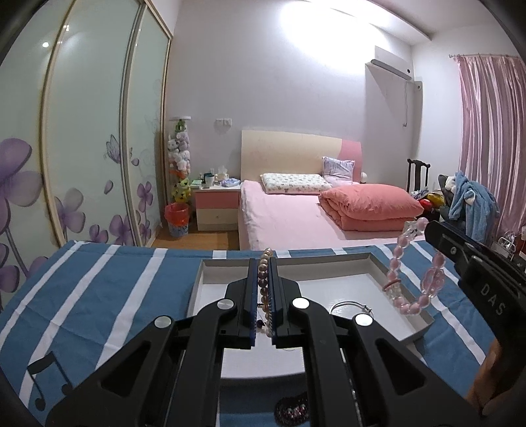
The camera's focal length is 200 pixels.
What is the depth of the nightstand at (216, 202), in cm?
204.0
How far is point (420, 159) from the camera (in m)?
2.27
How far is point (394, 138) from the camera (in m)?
2.29
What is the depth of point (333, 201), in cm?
141.0
